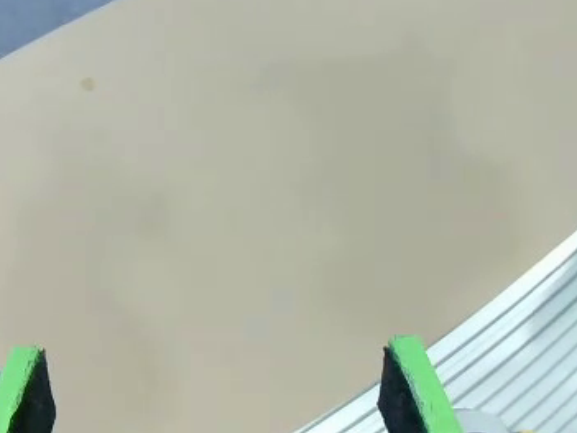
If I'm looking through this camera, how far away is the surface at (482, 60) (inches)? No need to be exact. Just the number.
31
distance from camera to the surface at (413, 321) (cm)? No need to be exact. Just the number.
69
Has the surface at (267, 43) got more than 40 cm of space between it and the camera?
Yes.
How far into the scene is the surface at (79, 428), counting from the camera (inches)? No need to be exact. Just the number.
24
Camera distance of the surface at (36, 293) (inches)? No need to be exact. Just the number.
26
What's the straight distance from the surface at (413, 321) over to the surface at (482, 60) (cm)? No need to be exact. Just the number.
38
